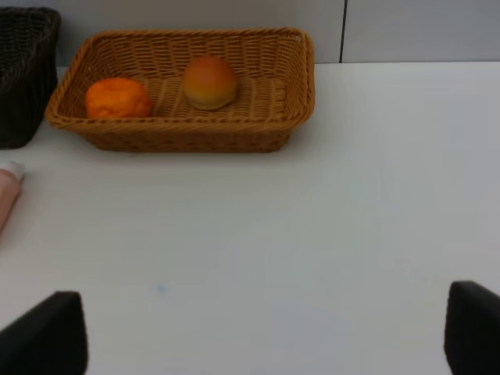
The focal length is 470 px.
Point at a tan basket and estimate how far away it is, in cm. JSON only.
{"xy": [271, 60], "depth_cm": 61.9}
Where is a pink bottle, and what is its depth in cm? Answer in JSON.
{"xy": [11, 171], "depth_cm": 50.7}
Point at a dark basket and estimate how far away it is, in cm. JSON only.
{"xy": [28, 29], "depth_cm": 61.5}
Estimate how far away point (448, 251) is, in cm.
43.6
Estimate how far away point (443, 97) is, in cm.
59.0
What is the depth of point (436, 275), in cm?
42.0
